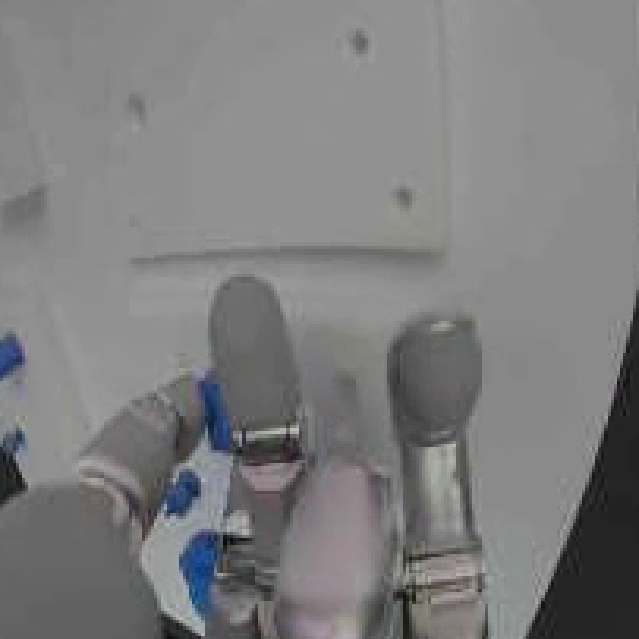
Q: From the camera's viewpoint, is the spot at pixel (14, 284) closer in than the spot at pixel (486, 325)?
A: no
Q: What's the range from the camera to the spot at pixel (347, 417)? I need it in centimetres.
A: ~13.8 cm
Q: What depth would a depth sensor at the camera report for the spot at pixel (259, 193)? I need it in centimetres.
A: ~12.6 cm
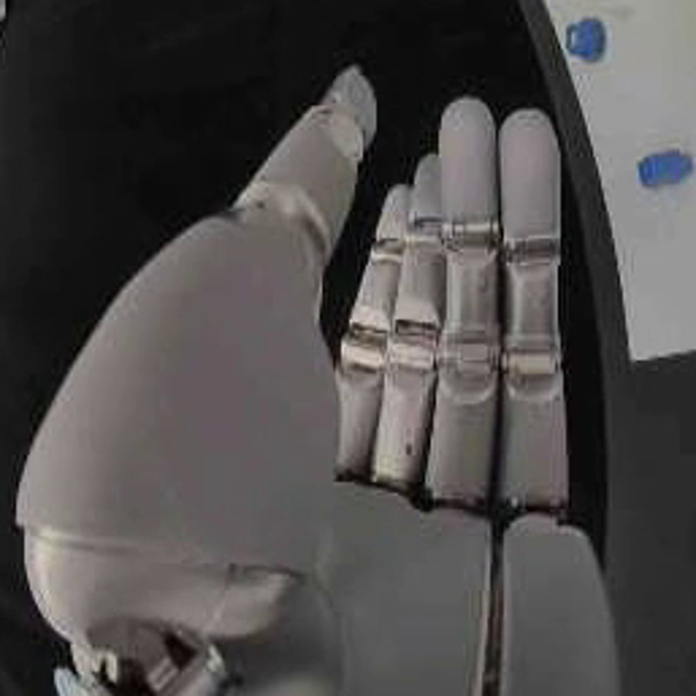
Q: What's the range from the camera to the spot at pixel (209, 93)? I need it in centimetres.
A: ~73.2 cm
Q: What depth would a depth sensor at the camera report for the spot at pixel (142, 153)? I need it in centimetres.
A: ~72.6 cm
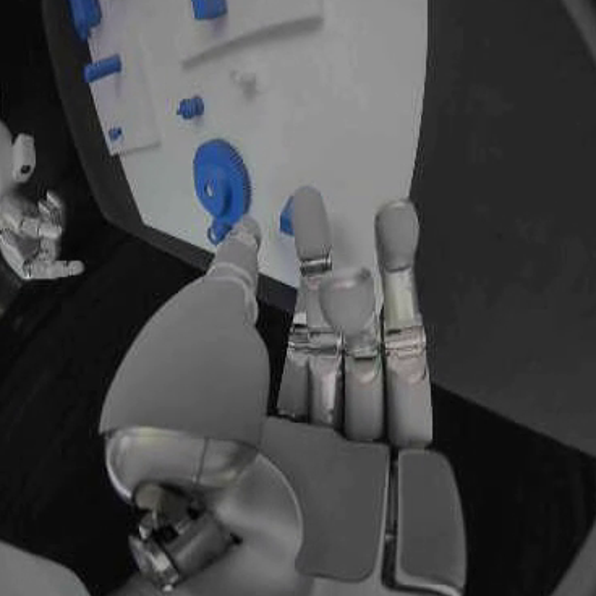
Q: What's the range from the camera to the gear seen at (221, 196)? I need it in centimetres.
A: ~16.6 cm
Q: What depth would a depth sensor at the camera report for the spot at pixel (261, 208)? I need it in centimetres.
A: ~17.9 cm
